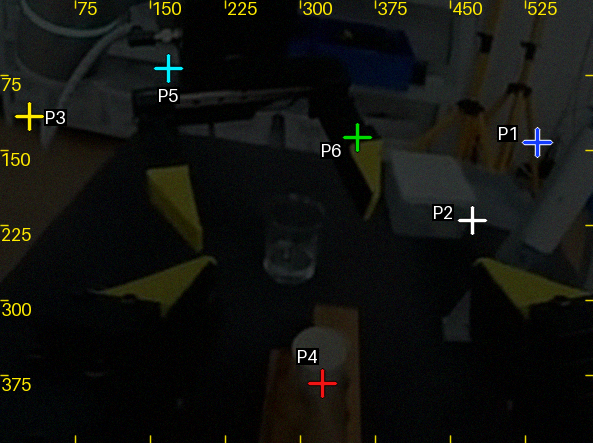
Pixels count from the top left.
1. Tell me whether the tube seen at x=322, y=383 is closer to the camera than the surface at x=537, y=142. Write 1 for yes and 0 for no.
1
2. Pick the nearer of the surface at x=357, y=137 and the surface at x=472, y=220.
the surface at x=357, y=137
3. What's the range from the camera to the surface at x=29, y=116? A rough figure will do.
2149 millimetres
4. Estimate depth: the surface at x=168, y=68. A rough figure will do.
2242 millimetres
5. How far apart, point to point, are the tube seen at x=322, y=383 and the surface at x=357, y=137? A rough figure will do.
169 millimetres
